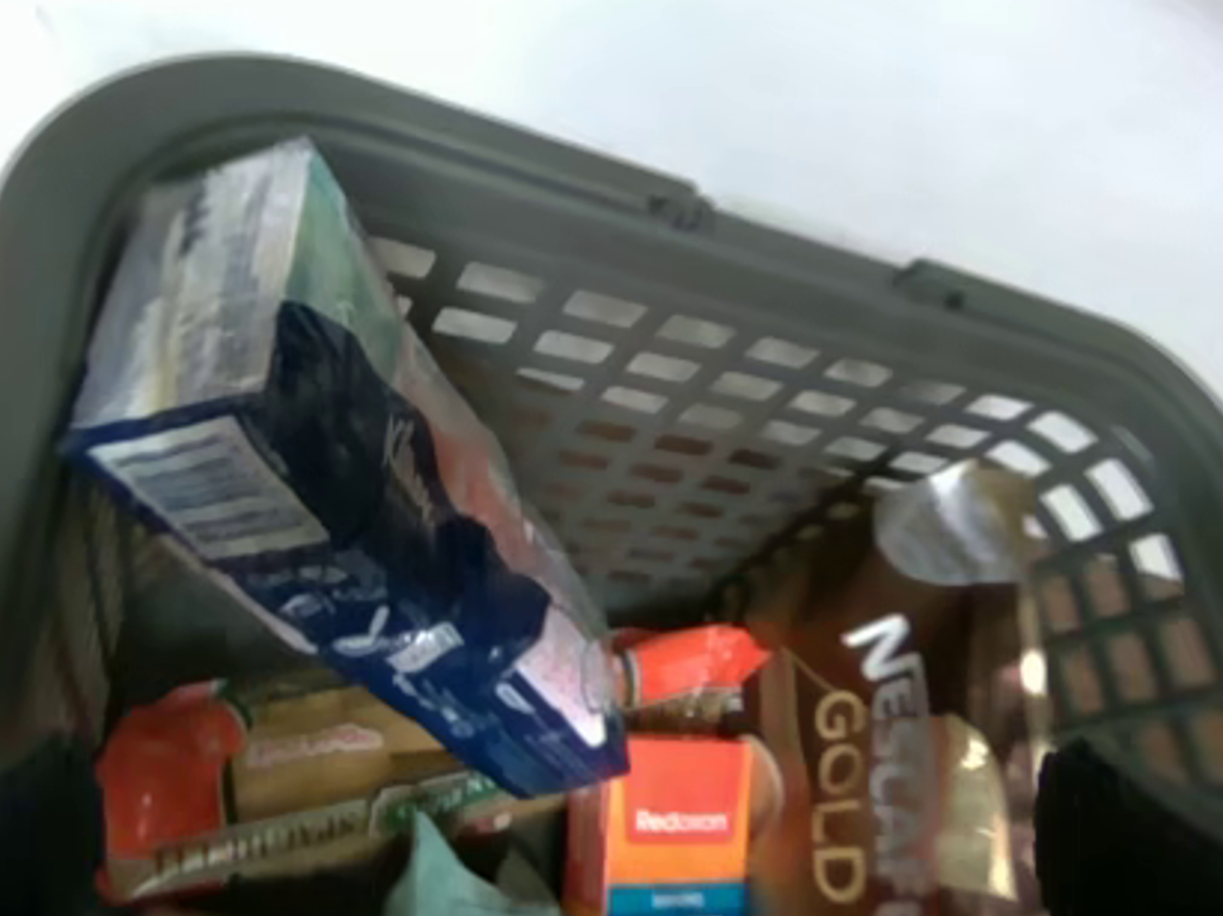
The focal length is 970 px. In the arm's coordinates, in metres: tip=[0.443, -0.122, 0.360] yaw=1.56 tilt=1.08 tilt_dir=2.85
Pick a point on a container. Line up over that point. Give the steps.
Container: at (715, 370)
Going straight down, the gripper lands at: (316, 890)
Error right in the picture ≈ 0.135 m
Error up in the picture ≈ 0.189 m
Picture right, in the arm's axes = (cos(yaw), sin(yaw)) = (cos(1.56), sin(1.56)) = (0.011, 1.000)
Picture up, in the arm's axes = (-sin(yaw), cos(yaw)) = (-1.000, 0.011)
Move = error right × picture right + error up × picture up = 0.135 × (0.011, 1.000) + 0.189 × (-1.000, 0.011) = (-0.188, 0.137) m
Goal = tip + move = (0.443, -0.122) + (-0.188, 0.137) = (0.255, 0.015) m
Length of the move = √((-0.188)² + 0.137²) = 0.233 m
Lined up already (within 0.02 m)? 0.233 ≥ 0.02, so no
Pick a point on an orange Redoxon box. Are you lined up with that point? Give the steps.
Orange Redoxon box: at (656, 825)
Going straight down, the gripper lands at: (316, 890)
Error right in the picture ≈ 0.177 m
Error up in the picture ≈ 0.054 m
Picture right, in the arm's axes = (cos(yaw), sin(yaw)) = (cos(1.56), sin(1.56)) = (0.011, 1.000)
Picture up, in the arm's axes = (-sin(yaw), cos(yaw)) = (-1.000, 0.011)
Move = error right × picture right + error up × picture up = 0.177 × (0.011, 1.000) + 0.054 × (-1.000, 0.011) = (-0.052, 0.178) m
Goal = tip + move = (0.443, -0.122) + (-0.052, 0.178) = (0.391, 0.056) m
Length of the move = √((-0.052)² + 0.178²) = 0.185 m
Lined up (within 0.02 m)? 0.185 ≥ 0.02, so no
